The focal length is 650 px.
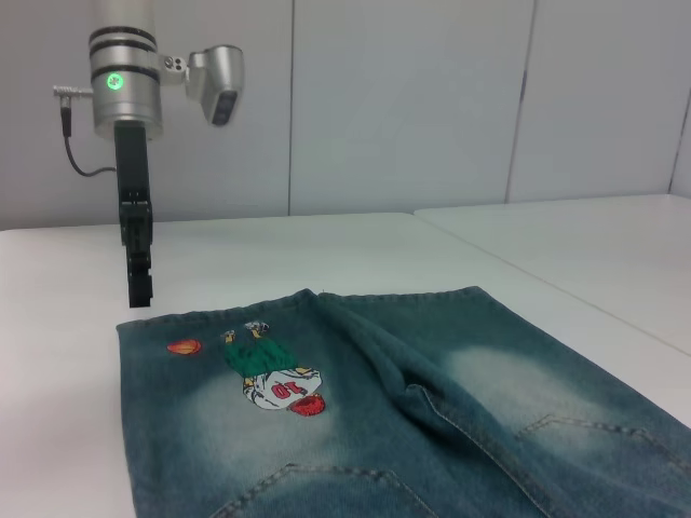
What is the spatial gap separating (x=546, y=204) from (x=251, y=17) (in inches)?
22.91

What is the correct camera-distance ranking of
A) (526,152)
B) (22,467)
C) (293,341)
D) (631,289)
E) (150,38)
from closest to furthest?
1. (22,467)
2. (150,38)
3. (293,341)
4. (631,289)
5. (526,152)

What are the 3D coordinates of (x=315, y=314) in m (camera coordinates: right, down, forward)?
(-0.037, 0.053, 0.651)

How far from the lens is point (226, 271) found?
75.8cm

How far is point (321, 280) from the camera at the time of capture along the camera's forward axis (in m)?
0.747

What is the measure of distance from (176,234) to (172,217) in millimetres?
66

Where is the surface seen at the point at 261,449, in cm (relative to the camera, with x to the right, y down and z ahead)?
(-6.1, 12.6, 44.0)

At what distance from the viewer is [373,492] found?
403 millimetres

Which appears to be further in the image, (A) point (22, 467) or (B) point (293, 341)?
(B) point (293, 341)

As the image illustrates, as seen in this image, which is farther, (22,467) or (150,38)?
(150,38)

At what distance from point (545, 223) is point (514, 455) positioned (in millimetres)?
669

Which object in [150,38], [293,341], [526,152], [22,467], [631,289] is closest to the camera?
[22,467]

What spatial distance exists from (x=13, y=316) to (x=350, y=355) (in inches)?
12.63

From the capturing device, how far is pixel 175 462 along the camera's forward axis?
42.3cm

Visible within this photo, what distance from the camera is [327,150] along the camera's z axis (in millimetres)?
977

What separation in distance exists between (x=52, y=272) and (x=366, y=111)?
491mm

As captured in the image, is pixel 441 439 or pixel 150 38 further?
pixel 150 38

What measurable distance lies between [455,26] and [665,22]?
1.300 ft

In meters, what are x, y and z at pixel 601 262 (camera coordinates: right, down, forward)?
(0.324, 0.002, 0.856)

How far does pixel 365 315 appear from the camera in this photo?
651 millimetres

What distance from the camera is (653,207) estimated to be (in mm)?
1141

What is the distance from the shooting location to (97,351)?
0.563 metres

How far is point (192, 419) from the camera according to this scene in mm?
470
